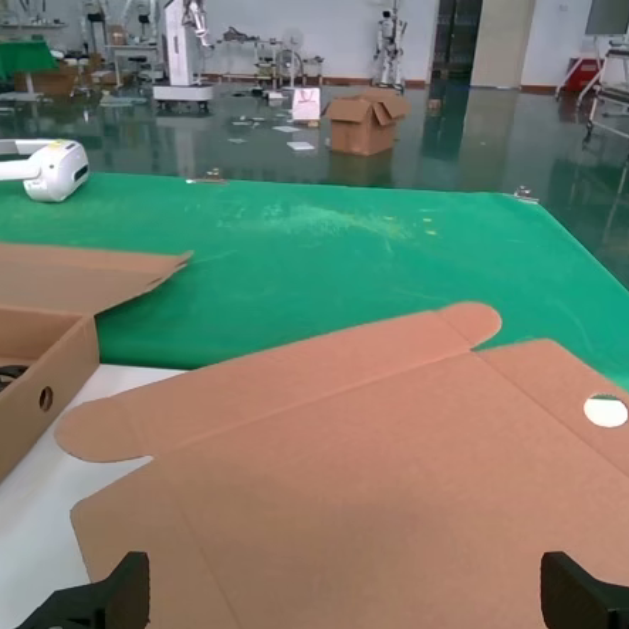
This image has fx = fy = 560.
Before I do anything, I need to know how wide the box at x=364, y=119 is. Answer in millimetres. about 474 mm
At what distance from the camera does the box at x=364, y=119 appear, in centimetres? about 332.4 cm
